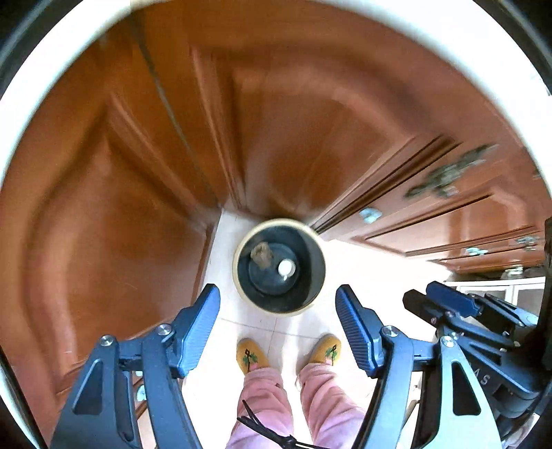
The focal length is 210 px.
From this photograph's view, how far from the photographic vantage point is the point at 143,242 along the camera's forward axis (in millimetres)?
260

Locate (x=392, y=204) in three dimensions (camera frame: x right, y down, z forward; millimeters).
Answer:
(191, -47, 304)

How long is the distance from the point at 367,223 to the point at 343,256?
1.197 ft

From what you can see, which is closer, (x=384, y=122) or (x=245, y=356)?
(x=384, y=122)

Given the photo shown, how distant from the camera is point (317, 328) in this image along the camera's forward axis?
2.389 ft

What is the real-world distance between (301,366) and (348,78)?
0.852 metres

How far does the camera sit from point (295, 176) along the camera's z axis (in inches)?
13.19

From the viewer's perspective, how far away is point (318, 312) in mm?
737

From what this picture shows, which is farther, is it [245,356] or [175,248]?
[245,356]

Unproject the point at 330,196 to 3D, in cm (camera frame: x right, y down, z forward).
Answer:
(10.1, -6.7, 36.8)

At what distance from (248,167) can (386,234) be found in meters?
0.408

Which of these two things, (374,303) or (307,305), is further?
(374,303)

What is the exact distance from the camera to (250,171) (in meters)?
0.367

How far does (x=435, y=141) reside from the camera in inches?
5.76

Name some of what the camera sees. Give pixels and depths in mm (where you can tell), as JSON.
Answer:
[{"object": "pale tiled floor", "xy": [362, 263], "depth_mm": 768}, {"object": "round trash bin", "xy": [279, 267]}]

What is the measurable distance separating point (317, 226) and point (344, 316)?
0.500 metres

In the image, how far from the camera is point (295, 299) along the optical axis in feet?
1.920

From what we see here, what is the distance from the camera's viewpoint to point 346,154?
0.767ft
